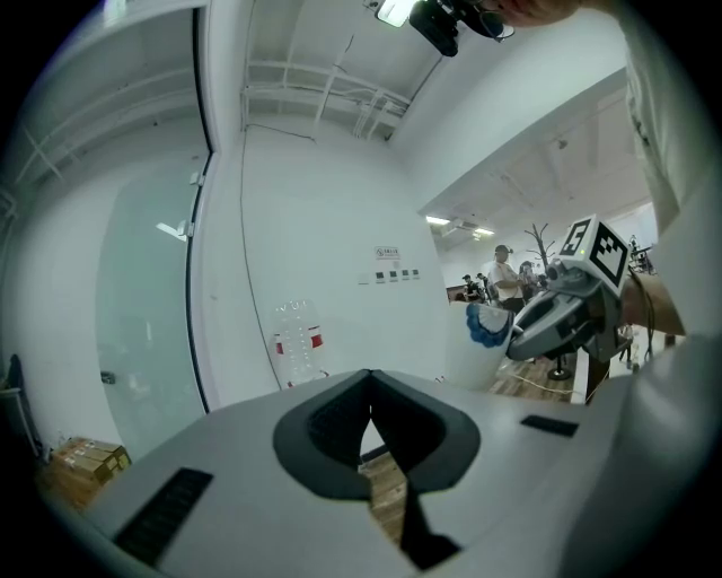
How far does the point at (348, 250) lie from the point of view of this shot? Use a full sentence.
Measured from the camera, the point at (348, 250) is 1.3 meters away.
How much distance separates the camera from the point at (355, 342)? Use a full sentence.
The range from the camera to the point at (355, 342) is 1.2 meters.
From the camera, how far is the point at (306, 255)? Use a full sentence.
The point at (306, 255) lies at roughly 1.2 meters from the camera.
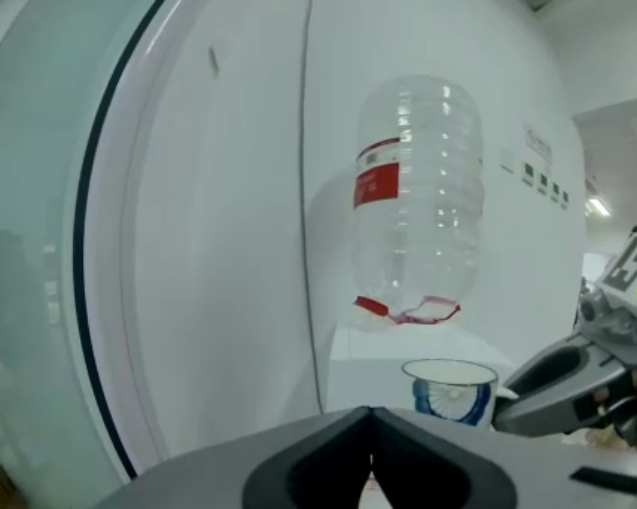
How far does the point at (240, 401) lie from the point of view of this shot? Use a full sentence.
Measured from the camera, the point at (240, 401) is 0.5 meters away.
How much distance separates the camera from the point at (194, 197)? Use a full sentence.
The range from the camera to the point at (194, 197) is 0.5 meters.
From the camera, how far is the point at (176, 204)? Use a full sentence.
The point at (176, 204) lies at roughly 0.5 meters from the camera.
